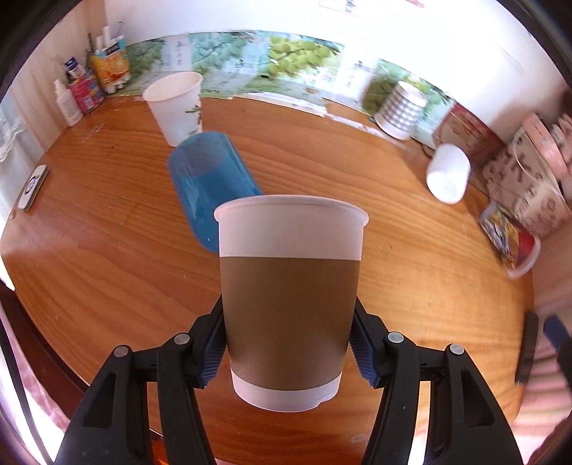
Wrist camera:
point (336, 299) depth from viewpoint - 76 millimetres
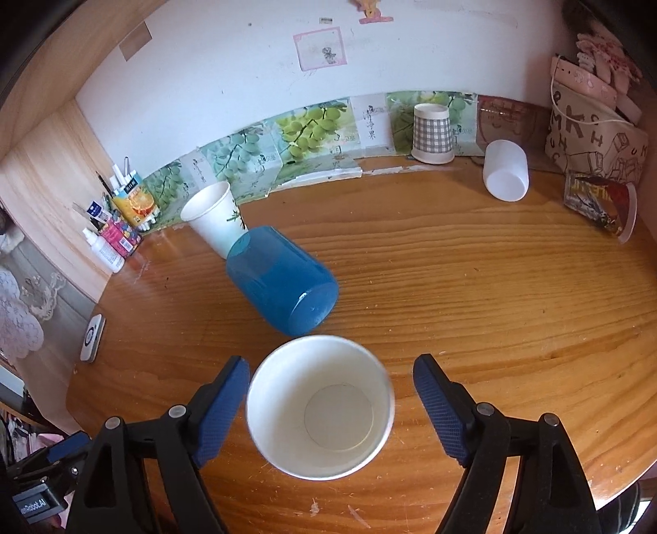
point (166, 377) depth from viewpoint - 234 millimetres
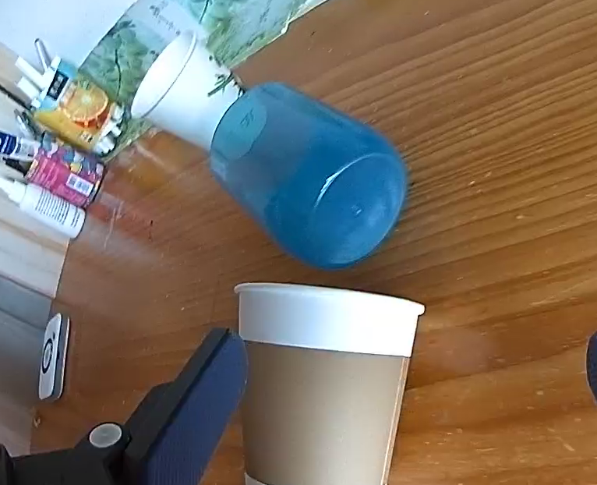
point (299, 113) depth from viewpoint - 218 millimetres
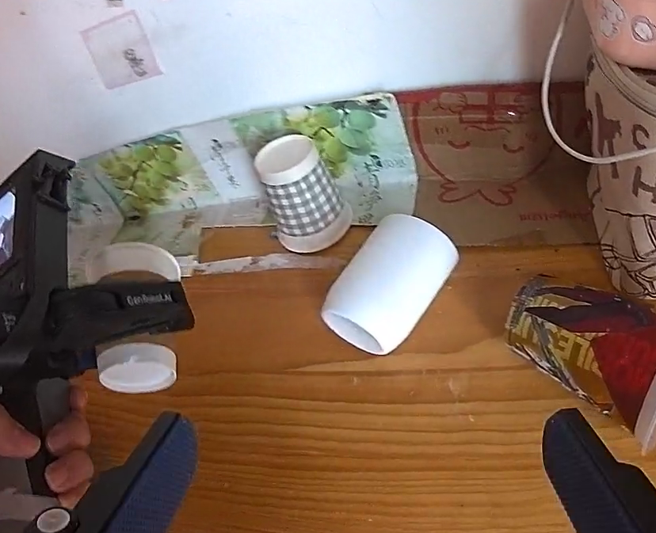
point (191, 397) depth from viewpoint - 371 millimetres
